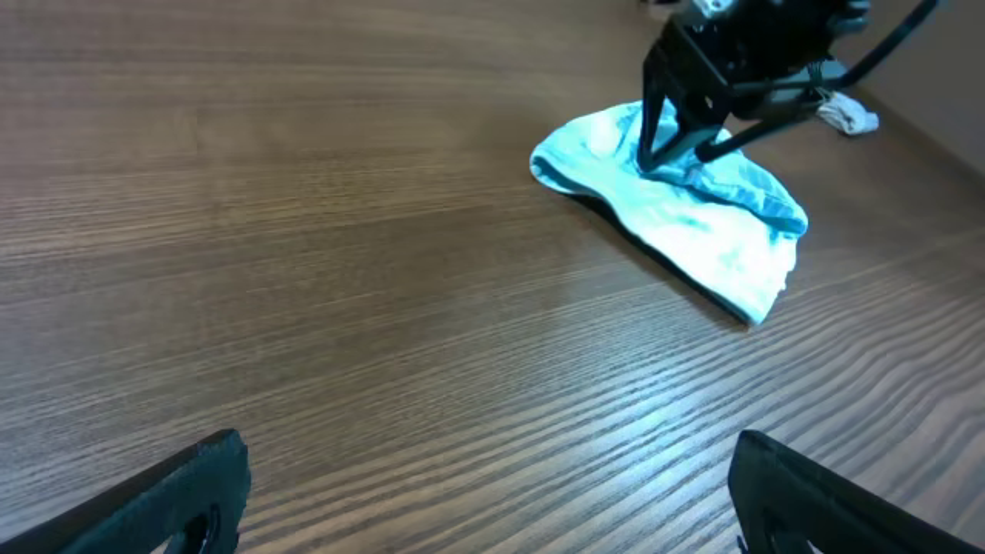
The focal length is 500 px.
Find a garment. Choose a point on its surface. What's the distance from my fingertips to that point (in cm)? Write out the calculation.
Where the fingertips would meet: at (488, 455), depth ≈ 9.5 cm
Garment: at (713, 213), depth ≈ 36.7 cm
Forward = object depth - fingertip depth = 36.7 - 9.5 = 27.2 cm
Right of the fingertips ≈ 16.3 cm
Down from the fingertips ≈ -8.2 cm
Distance = √(forward² + right² + down²) = √(27.2² + 16.3² + (-8.2)²) = 32.8 cm
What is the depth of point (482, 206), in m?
0.305
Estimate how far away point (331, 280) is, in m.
0.236
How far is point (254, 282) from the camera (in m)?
0.222
